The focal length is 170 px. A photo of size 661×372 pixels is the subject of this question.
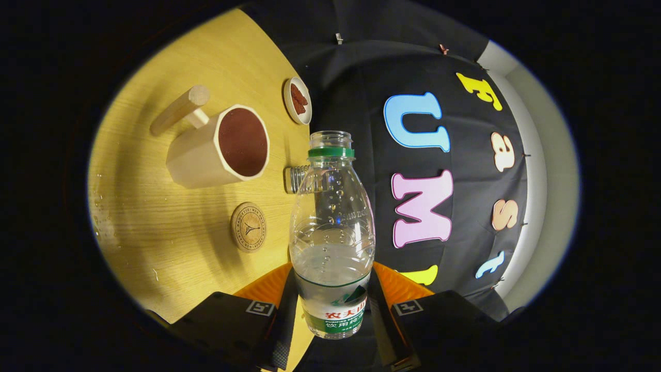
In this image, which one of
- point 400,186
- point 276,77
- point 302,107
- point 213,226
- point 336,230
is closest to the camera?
point 336,230

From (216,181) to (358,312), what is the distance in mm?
171

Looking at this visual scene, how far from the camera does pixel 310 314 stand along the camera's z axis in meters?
0.105

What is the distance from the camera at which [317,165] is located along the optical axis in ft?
0.340

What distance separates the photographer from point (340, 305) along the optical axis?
3.73 inches

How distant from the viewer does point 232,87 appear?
0.774 feet

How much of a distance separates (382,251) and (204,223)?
68.1cm

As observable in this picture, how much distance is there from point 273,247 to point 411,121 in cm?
74.1

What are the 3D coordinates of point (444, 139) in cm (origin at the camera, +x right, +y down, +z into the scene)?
(49.1, -27.3, 61.1)

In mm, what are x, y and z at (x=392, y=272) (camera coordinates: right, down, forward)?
(44, 71, 112)

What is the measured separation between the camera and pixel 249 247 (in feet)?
0.792

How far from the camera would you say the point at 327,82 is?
0.686 meters

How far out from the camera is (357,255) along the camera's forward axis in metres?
0.098

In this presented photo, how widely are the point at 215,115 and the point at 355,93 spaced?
758mm

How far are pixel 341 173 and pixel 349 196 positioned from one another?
0.054 ft

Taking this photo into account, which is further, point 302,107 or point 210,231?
point 302,107

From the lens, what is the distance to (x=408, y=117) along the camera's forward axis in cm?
62.9

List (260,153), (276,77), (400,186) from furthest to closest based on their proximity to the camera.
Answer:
1. (400,186)
2. (276,77)
3. (260,153)

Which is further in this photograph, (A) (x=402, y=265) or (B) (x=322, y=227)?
(A) (x=402, y=265)

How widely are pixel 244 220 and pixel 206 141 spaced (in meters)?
0.193

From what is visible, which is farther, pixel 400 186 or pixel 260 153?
pixel 400 186

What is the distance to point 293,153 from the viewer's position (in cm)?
48.9

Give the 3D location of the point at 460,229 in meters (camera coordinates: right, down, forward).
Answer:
(0.597, 0.201, 0.627)
